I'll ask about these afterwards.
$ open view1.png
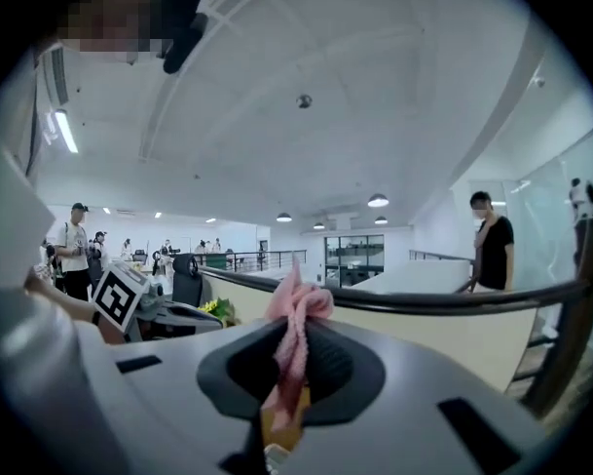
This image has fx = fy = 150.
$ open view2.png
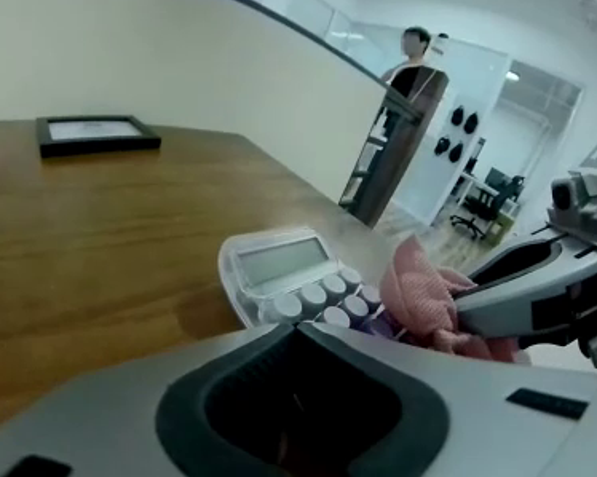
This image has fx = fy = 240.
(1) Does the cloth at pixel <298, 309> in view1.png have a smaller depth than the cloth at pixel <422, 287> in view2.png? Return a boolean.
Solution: true
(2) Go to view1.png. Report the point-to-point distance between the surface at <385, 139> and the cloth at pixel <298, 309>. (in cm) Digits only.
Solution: 381
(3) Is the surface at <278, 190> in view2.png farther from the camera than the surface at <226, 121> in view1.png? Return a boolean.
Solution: false
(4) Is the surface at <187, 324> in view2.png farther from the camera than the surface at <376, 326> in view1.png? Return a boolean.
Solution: false
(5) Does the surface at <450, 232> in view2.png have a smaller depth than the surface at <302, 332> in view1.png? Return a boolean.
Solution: false
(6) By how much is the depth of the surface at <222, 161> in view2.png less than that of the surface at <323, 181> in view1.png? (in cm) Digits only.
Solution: 402
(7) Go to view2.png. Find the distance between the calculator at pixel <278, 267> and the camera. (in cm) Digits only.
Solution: 16
